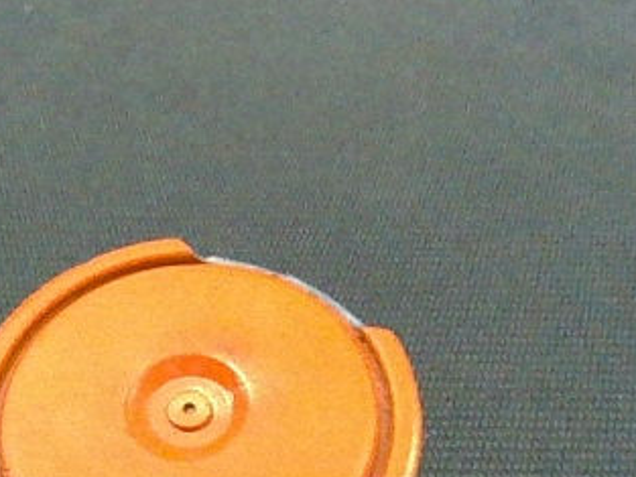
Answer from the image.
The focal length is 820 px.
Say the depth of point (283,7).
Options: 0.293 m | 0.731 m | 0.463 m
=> 0.293 m
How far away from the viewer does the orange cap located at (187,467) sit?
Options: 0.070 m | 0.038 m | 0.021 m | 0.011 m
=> 0.070 m
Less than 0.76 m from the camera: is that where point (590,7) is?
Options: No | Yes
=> Yes
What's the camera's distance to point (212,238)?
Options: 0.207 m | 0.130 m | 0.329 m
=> 0.207 m
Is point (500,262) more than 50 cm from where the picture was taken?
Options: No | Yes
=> No
